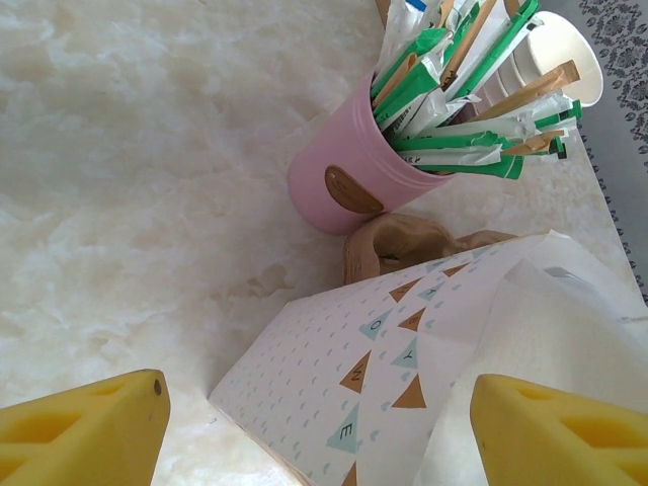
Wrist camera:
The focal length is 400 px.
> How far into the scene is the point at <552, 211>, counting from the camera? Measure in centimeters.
57.7 cm
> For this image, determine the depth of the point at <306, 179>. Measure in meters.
0.371 m
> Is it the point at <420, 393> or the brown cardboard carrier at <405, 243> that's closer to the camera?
The point at <420, 393>
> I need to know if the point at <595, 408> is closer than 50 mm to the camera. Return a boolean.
False
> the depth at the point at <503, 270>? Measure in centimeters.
13.4 cm
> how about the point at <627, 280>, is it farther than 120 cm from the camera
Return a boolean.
False
